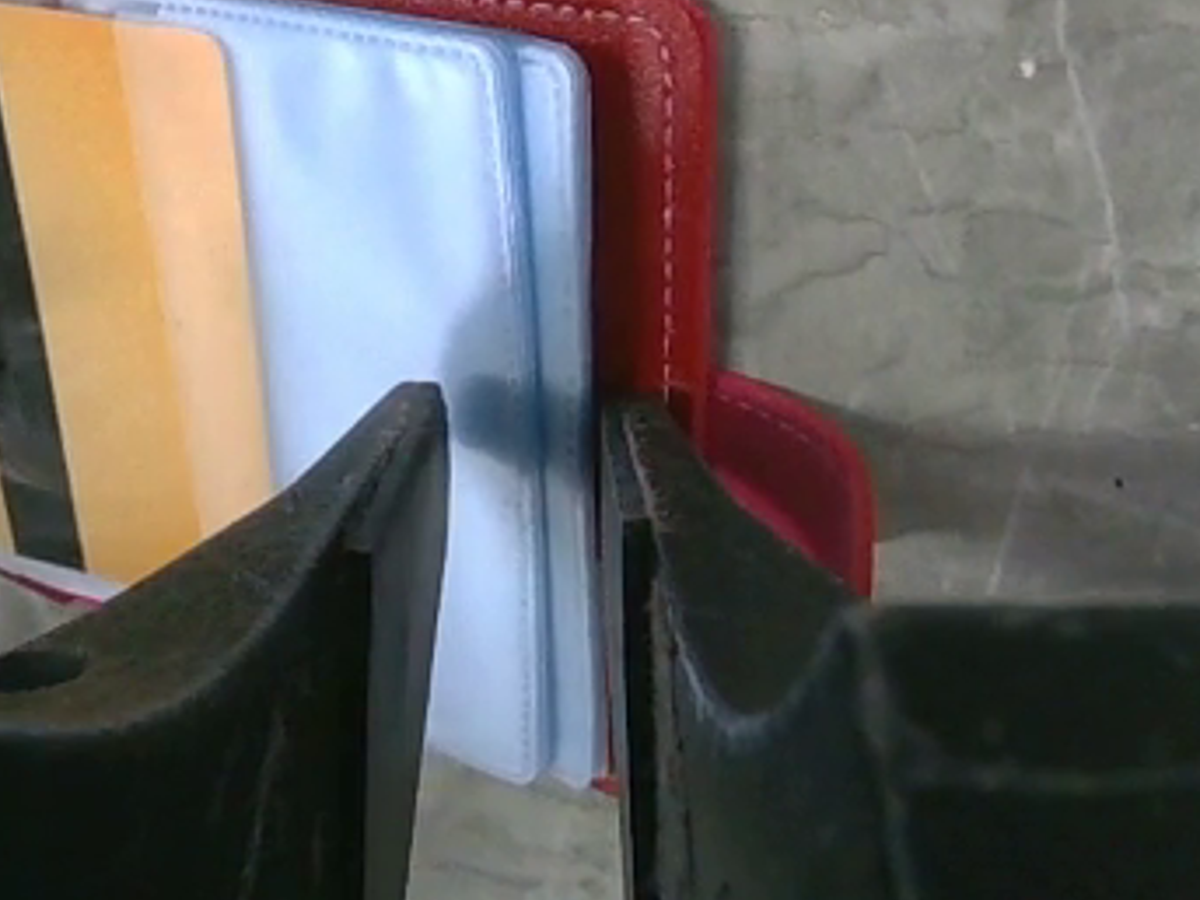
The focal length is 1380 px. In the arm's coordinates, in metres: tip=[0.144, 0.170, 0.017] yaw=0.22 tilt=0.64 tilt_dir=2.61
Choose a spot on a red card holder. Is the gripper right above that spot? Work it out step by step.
Red card holder: pixel (645, 40)
Where the gripper would land: (555, 396)
Gap right in the picture ≈ 0.007 m
Gap up in the picture ≈ 0.039 m
Picture right, in the arm's axes = (cos(yaw), sin(yaw)) = (cos(0.22), sin(0.22)) = (0.976, 0.218)
Picture up, in the arm's axes = (-sin(yaw), cos(yaw)) = (-0.218, 0.976)
Move = gap right * picture right + gap up * picture up = 0.007 * (0.976, 0.218) + 0.039 * (-0.218, 0.976) = (-0.002, 0.040) m
Goal = tip + move = (0.144, 0.170) + (-0.002, 0.040) = (0.142, 0.210) m
Length of the move = sqrt((-0.002)^2 + 0.040^2) = 0.040 m
Lined up (within 0.02 m)? 0.040 >= 0.02, so no
